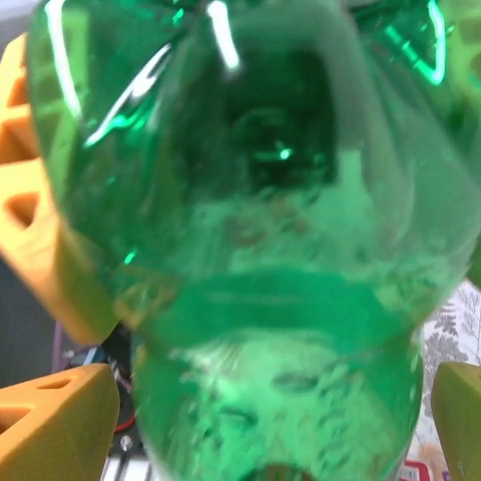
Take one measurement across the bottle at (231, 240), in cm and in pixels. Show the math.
Actual span ≈ 5.9 cm
Opposite edges: (74, 240), (476, 240)
Span in pixels = 476 - 74 = 402 px
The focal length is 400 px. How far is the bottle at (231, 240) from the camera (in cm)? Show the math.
Distance from the camera = focal length · actual span / span in pixels = 400 · 5.9 / 402 = 5.9 cm
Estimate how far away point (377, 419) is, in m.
0.073
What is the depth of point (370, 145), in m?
0.052
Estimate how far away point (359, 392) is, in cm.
6.9
